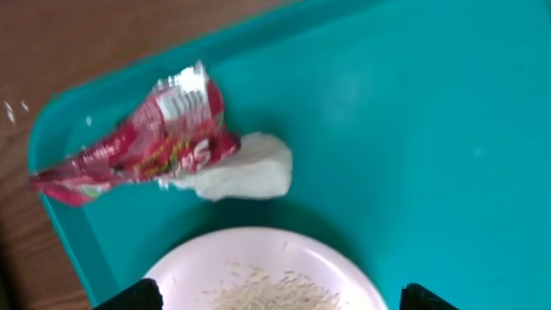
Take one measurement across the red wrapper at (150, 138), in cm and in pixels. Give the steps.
Actual size ≈ 13.1 cm
Opposite edges: (40, 191), (223, 105)
Size in the image = sqrt((223 - 40)^2 + (191 - 105)^2) = 202 px
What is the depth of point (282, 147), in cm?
19.5
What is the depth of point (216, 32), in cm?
19.8
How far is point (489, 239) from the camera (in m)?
0.224
